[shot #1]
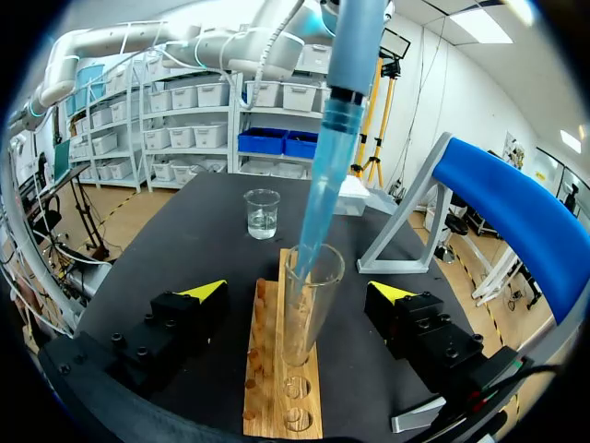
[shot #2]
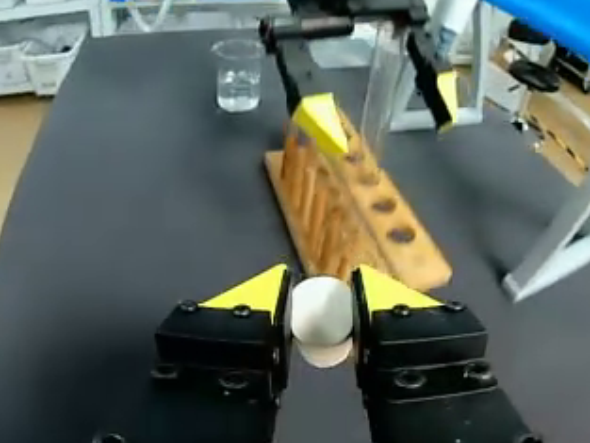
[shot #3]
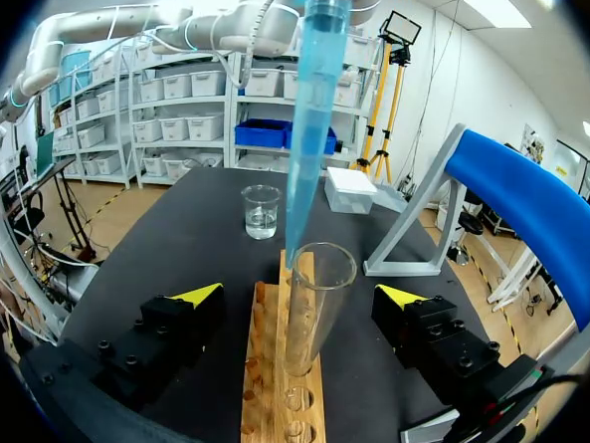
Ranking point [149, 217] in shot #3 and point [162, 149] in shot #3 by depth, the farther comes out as point [162, 149] in shot #3.
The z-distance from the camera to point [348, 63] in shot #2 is 0.64 meters.
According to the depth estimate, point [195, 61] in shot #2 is 0.62 meters from the camera.
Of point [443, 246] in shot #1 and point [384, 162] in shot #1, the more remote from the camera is point [384, 162] in shot #1.
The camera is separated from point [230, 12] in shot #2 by 1.97 meters.
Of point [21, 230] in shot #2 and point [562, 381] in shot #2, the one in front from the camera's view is point [562, 381] in shot #2.
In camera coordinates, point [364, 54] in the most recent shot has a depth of 1.20 meters.
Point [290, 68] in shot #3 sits 1.62 meters from the camera.
